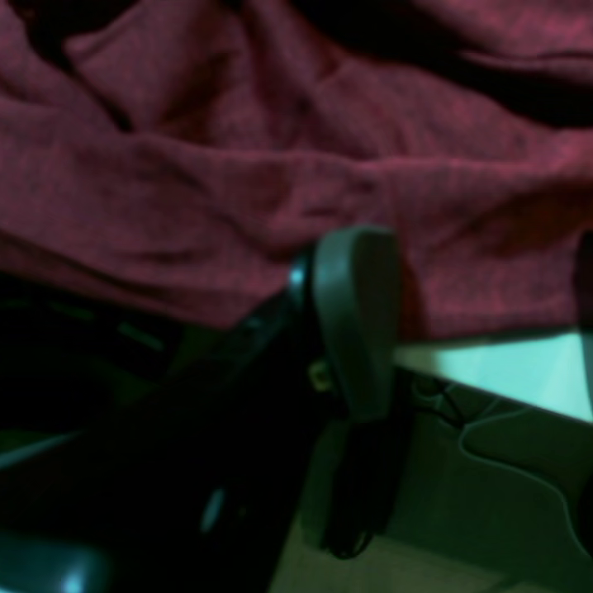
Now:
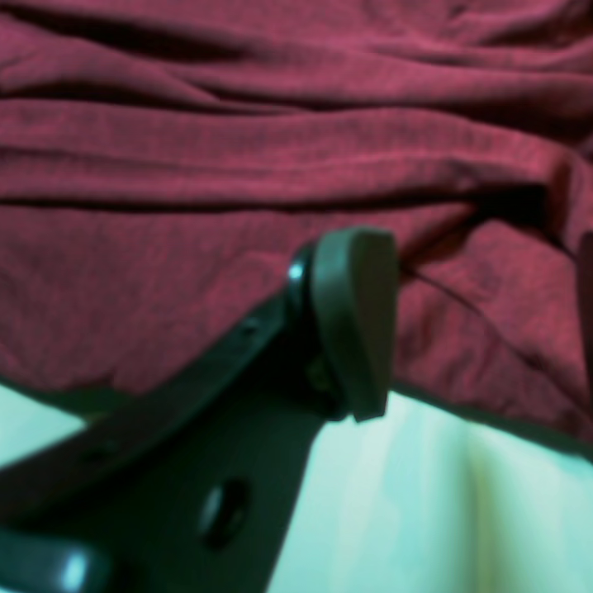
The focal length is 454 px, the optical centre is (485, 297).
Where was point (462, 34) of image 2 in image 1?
out of view
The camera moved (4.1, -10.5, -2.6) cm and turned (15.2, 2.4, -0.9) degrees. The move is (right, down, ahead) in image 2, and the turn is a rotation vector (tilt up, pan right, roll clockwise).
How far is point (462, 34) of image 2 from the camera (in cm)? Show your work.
Same point in image 1: out of view, so can't triangulate
Estimated depth ≈ 19.8 cm
